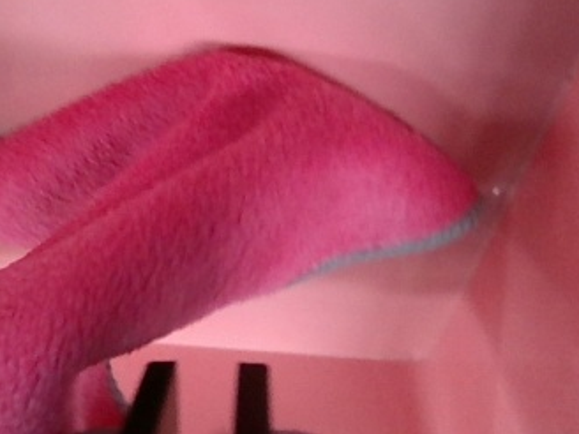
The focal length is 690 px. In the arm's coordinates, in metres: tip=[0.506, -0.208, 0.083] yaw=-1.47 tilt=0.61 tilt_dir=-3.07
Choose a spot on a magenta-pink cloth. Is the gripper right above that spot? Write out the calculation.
Magenta-pink cloth: at (223, 175)
Going straight down, the gripper lands at: (217, 312)
Gap right in the picture ≈ 0.002 m
Gap up in the picture ≈ 0.032 m
Picture right, in the arm's axes = (cos(yaw), sin(yaw)) = (cos(-1.47), sin(-1.47)) = (0.101, -0.995)
Picture up, in the arm's axes = (-sin(yaw), cos(yaw)) = (0.995, 0.101)
Move = gap right × picture right + gap up × picture up = 0.002 × (0.101, -0.995) + 0.032 × (0.995, 0.101) = (0.032, 0.001) m
New position = tip + move = (0.506, -0.208) + (0.032, 0.001) = (0.538, -0.207) m
Distance to move = √(0.032² + 0.001²) = 0.032 m
Lined up (within 0.02 m)? 0.032 ≥ 0.02, so no
